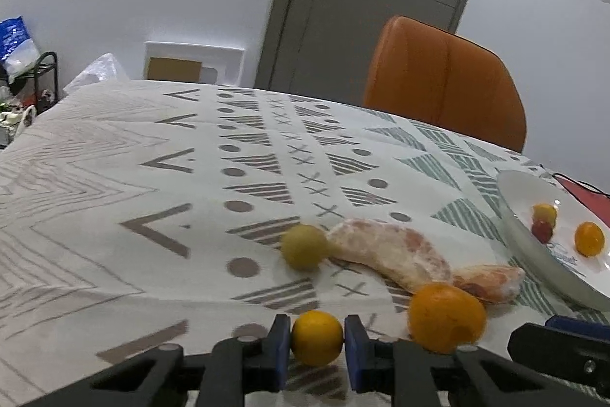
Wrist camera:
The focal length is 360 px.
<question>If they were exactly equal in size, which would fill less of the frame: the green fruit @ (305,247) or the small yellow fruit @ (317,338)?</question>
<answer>the green fruit</answer>
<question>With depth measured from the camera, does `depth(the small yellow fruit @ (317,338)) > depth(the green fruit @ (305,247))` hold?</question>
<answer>no</answer>
